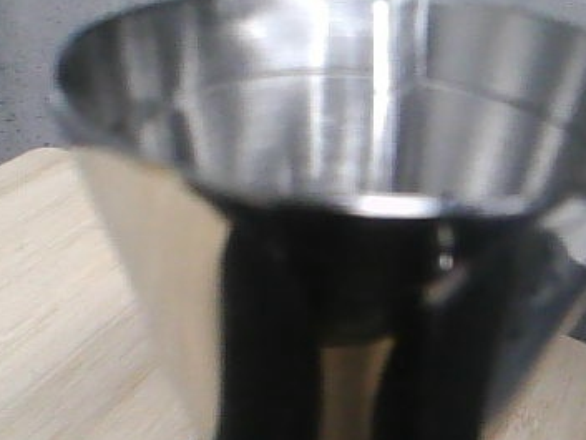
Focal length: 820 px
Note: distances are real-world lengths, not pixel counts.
Next, the distance between pixel (444,439) and pixel (20,394). 180 mm
Next, the distance between pixel (50,220) and pixel (5,308). 48 mm
Next, the distance between pixel (27,226) and pixel (171,243). 242 mm
How much more depth does pixel (27,226) have than pixel (171,243)? 228 mm
Identify the one closer to the camera: pixel (20,394) or pixel (560,130). pixel (560,130)
Tell me the distance from the viewpoint to pixel (444,439). 68 mm
What is the depth value of pixel (5,308)? 252 mm
Find the distance between pixel (50,220) and the camera. 292 mm
